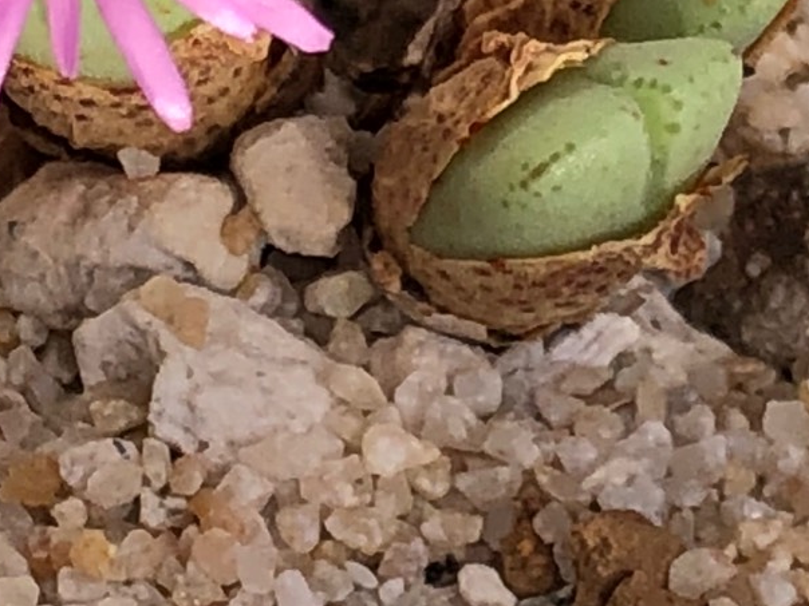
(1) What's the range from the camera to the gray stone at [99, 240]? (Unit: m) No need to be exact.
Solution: approximately 0.11 m
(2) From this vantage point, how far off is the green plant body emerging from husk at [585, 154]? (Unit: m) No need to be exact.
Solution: approximately 0.10 m
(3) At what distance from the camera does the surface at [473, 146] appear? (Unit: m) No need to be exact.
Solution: approximately 0.10 m
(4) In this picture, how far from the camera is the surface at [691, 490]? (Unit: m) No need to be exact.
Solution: approximately 0.11 m
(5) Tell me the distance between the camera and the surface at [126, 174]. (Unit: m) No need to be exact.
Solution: approximately 0.11 m
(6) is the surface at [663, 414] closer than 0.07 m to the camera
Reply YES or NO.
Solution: NO
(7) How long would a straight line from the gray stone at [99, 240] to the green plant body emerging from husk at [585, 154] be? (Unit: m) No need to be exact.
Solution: approximately 0.02 m
